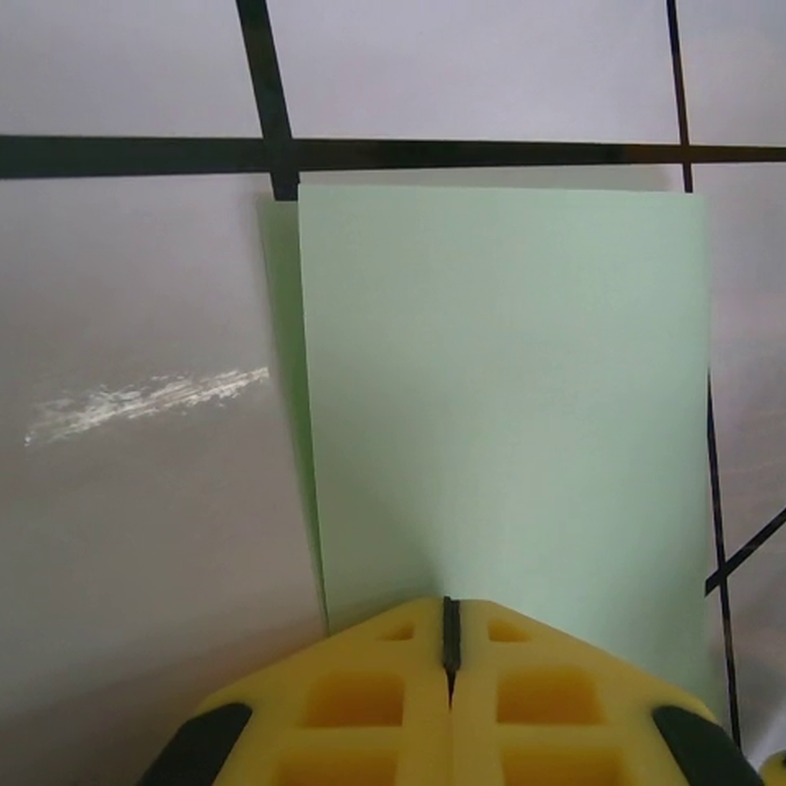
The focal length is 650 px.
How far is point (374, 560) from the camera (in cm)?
9.0
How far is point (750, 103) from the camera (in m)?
0.16
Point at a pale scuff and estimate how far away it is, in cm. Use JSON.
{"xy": [63, 418], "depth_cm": 6.4}
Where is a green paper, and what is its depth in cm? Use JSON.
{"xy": [506, 339], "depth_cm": 10.6}
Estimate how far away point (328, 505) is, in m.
0.09
